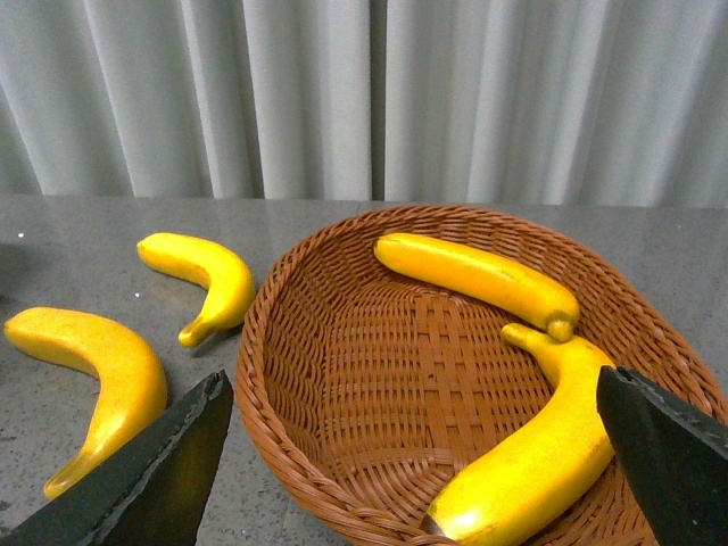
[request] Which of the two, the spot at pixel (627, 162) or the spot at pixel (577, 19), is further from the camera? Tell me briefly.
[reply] Probably the spot at pixel (627, 162).
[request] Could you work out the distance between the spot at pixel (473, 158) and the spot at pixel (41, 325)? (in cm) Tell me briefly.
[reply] Close to 52.6 cm.
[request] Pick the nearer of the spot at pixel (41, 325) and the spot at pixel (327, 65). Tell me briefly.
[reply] the spot at pixel (41, 325)
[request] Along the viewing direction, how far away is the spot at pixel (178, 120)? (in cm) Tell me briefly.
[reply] Estimated at 63.3 cm.
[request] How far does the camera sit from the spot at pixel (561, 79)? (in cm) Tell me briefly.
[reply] The spot at pixel (561, 79) sits about 56.9 cm away.
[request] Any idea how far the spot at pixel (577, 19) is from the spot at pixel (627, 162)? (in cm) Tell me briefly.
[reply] Roughly 20.4 cm.
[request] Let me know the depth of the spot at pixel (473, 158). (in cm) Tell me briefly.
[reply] About 62.3 cm from the camera.
